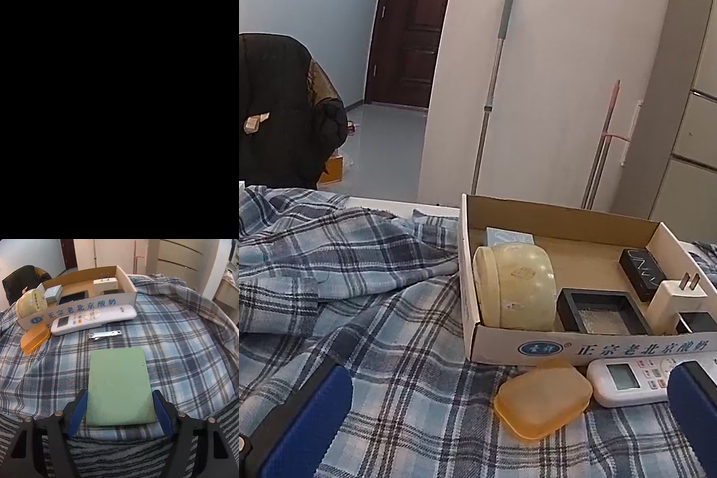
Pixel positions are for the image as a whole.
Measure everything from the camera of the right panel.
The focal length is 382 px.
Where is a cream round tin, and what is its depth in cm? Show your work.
Location: (515, 285)
Edges: (513, 242), (519, 330)
Size in the image = √((519 − 513)² + (330 − 242)²) = 88 px
Actual size ≈ 5.8 cm
Distance = focal length × actual size ÷ size in the image = 382 × 5.8 ÷ 88 = 25.2 cm
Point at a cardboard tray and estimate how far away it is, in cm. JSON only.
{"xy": [691, 263], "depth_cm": 37.0}
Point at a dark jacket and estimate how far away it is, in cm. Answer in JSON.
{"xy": [258, 108], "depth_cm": 106.6}
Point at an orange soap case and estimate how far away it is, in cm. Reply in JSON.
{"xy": [543, 402], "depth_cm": 21.7}
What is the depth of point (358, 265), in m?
0.296
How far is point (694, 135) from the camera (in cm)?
118.4
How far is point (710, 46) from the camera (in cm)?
101.5
